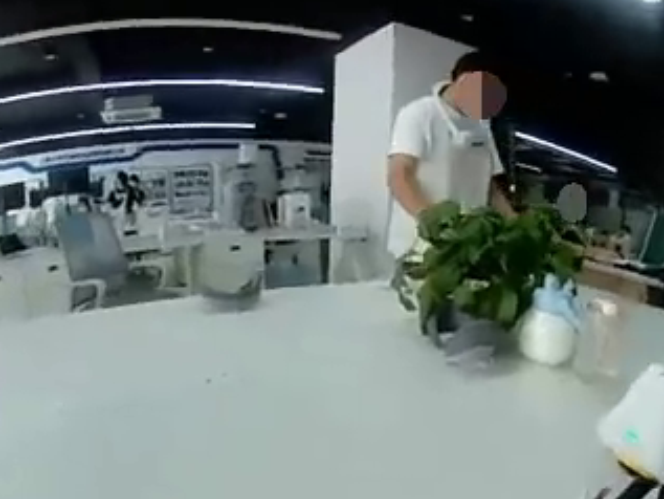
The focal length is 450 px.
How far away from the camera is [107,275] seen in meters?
2.123

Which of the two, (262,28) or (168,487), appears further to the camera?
(262,28)

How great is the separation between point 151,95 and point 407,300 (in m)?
5.236

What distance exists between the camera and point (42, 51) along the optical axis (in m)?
3.195

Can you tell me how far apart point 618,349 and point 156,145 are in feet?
18.458

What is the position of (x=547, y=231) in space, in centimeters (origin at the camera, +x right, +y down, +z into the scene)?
(39.9, -5.0, 76.0)

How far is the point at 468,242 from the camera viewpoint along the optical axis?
77.1 centimetres

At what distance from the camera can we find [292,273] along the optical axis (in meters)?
3.537

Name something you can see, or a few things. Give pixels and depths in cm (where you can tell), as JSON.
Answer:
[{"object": "white bottle", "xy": [549, 328], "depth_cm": 70.0}, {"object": "potted plant", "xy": [482, 258], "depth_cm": 75.2}, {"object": "person", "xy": [451, 143], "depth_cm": 164.0}, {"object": "glass", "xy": [598, 332]}, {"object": "table", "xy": [220, 447], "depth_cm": 44.6}]

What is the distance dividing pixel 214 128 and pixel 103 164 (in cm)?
148.6

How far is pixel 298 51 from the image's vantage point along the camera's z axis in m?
4.072

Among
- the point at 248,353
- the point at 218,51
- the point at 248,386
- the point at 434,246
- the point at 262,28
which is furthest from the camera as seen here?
the point at 218,51

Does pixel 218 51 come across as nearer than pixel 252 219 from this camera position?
No

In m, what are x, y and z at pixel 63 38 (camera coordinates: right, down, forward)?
(-2.292, -2.043, 3.106)

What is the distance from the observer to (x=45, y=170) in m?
4.824

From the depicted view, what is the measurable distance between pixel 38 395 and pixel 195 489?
1.223 feet

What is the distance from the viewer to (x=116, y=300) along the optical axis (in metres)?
1.999

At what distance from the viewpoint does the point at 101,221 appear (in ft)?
7.761
